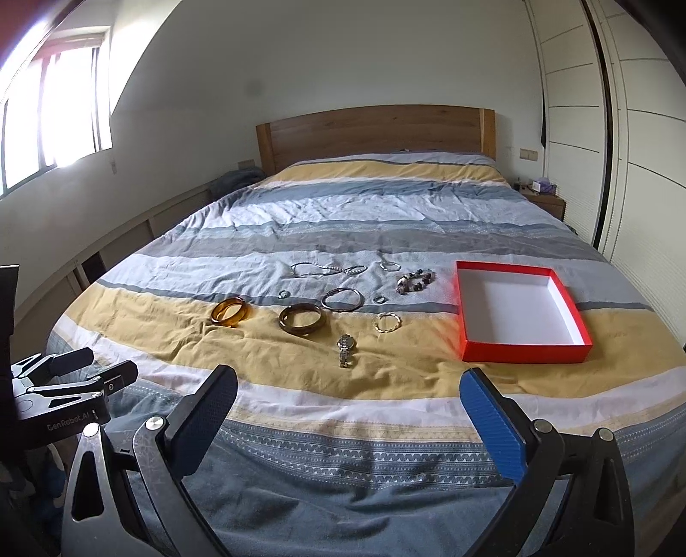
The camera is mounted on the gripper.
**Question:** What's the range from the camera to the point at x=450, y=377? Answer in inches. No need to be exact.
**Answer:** Approximately 12 inches.

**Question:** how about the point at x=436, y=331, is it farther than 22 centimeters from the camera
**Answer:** yes

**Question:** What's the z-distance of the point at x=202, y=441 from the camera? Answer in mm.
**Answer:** It's about 68 millimeters away.

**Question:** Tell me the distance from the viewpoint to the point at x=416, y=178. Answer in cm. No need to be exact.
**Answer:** The camera is 136 centimeters from the point at x=416, y=178.

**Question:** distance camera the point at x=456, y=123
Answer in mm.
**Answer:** It's about 1531 millimeters away.

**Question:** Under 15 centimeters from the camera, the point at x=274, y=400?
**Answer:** no

